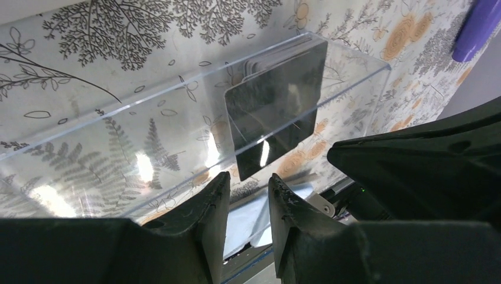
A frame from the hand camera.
Input: Give the lateral move that would center the gripper on the purple pen at pixel (482,22).
A: left 29 centimetres
B: right 29 centimetres
Output: B
Input: distance from camera to the purple pen at pixel (482,22)?
A: 10 centimetres
B: 32 centimetres
C: 18 centimetres
Output: B
